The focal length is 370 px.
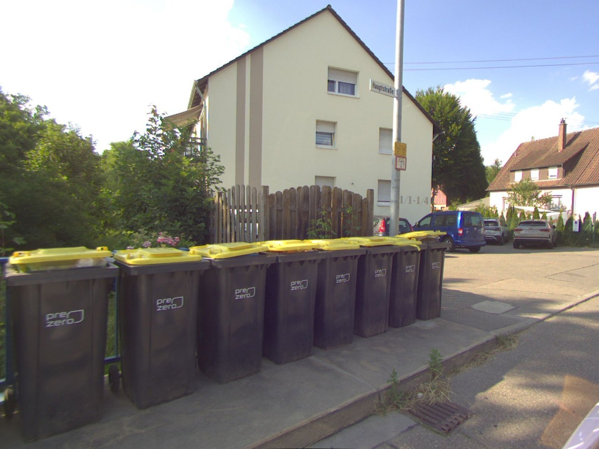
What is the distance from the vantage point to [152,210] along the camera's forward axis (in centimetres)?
748

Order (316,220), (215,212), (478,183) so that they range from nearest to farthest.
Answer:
(316,220) → (215,212) → (478,183)

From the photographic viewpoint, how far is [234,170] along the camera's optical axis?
16886 millimetres

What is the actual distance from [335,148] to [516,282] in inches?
470

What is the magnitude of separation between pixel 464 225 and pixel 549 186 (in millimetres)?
24544

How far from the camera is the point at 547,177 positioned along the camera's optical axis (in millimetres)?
34378

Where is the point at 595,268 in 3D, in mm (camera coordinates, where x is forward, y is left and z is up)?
(9986, -8144, -1177)

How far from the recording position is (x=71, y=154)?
20023 mm

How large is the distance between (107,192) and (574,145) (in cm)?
4035

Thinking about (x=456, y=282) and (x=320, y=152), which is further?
(x=320, y=152)

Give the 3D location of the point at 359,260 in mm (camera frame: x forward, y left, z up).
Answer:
(3965, -639, -366)

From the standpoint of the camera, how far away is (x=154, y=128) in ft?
26.7

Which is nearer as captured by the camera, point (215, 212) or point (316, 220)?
point (316, 220)

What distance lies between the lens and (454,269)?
31.9 feet

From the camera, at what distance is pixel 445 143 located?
48287 millimetres

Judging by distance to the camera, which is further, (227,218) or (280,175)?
(280,175)

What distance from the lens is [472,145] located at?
2071 inches

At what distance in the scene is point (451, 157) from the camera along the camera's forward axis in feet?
152

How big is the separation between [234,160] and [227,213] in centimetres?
1098

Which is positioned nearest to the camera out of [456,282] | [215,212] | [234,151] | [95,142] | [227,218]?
[227,218]

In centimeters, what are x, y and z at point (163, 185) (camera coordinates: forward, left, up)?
(667, 242, 67)

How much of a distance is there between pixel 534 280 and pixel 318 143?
1232 cm

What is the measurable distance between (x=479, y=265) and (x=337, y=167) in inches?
379
